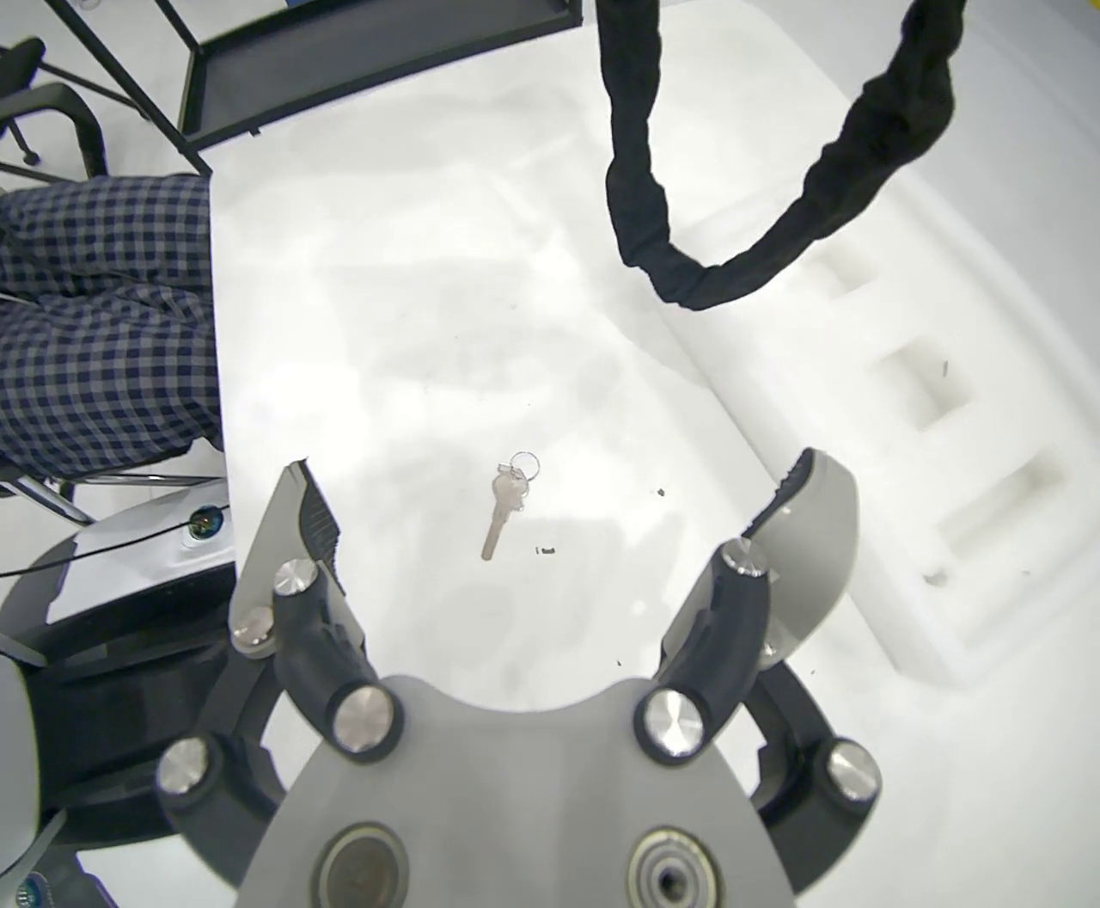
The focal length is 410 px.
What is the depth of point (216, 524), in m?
0.54
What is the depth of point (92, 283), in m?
0.47
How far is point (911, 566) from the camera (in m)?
0.21
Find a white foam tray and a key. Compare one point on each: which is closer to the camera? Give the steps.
White foam tray: pixel (903, 351), depth ≈ 24.4 cm
Key: pixel (510, 483), depth ≈ 27.7 cm
Depths: 24.4 < 27.7
Answer: white foam tray
